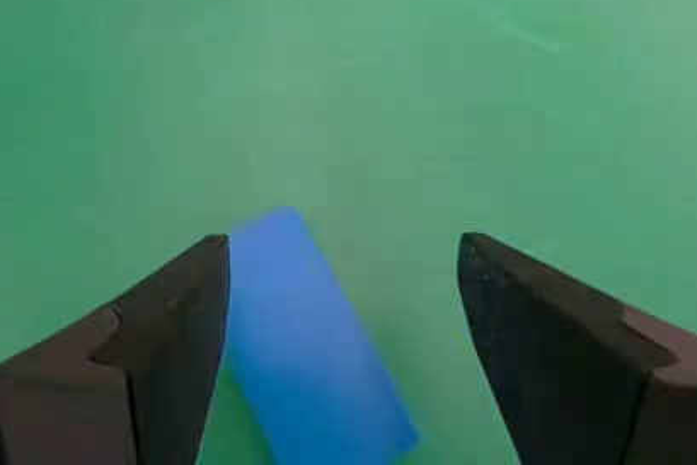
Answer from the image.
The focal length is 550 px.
Along the approach axis, how far is the blue bar ahead of the jaws? Answer in a sentence.
Answer:
In the gripper's forward direction, the gap from the tips to the blue bar measures 0.6 cm.
by how far is the blue bar above or below the gripper axis in the wrist cam image
Answer in a sentence.
Answer:
In gripper coordinates, the vertical delta from the gripper's pointing axis to the blue bar is 2.6 cm down.
Which way, and how far, should the hand shift sideways to be centered on the blue bar? Answer in a sentence.
Answer:
Taken left-right from the claw, the blue bar is located 0.5 cm to the left.
